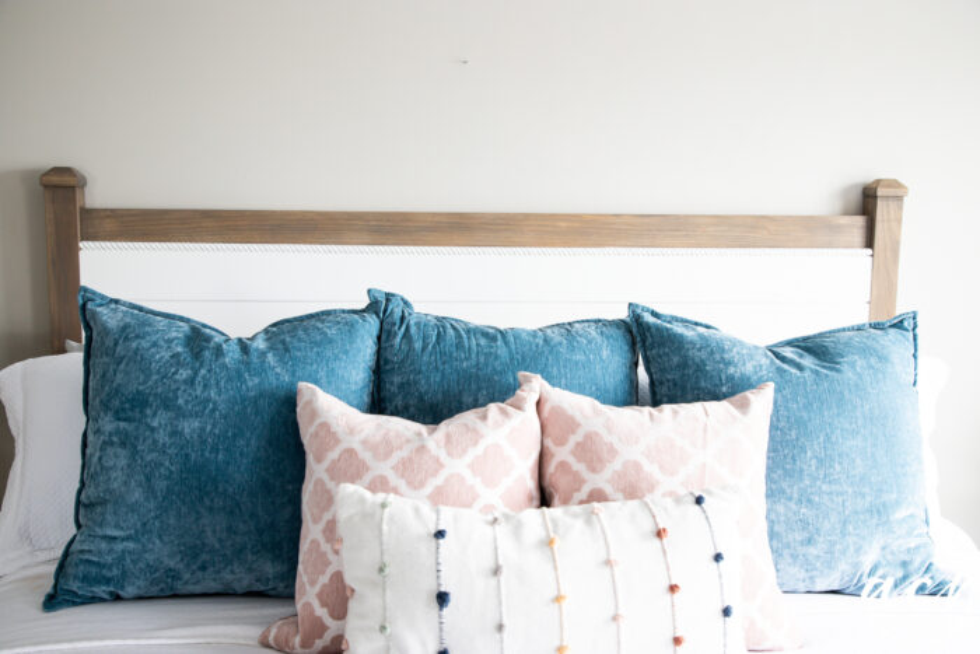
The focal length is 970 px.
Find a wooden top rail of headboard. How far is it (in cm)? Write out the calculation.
Pixel: (454, 230)
Edge pixels: (48, 237), (895, 230)
Span in the image = sqrt((895 - 48)**2 + (237 - 230)**2) = 847 px
Physical span ~ 207.7 cm
Distance = focal length * physical span / span in the image = 970 * 207.7 / 847 = 237.9 cm
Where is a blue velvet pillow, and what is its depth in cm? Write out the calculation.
Pixel: (198, 450)
Edge pixels: (55, 609), (318, 312)
Span in the image = sqrt((318 - 55)**2 + (609 - 312)**2) = 397 px
Physical span ~ 71.8 cm
Distance = focal length * physical span / span in the image = 970 * 71.8 / 397 = 175.4 cm
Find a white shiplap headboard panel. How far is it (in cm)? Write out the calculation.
Pixel: (489, 282)
Edge pixels: (86, 276), (870, 287)
Span in the image = sqrt((870 - 86)**2 + (287 - 276)**2) = 784 px
Physical span ~ 193.1 cm
Distance = focal length * physical span / span in the image = 970 * 193.1 / 784 = 238.9 cm
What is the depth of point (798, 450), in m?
1.800
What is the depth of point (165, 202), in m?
2.361
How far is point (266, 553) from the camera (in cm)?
175.6
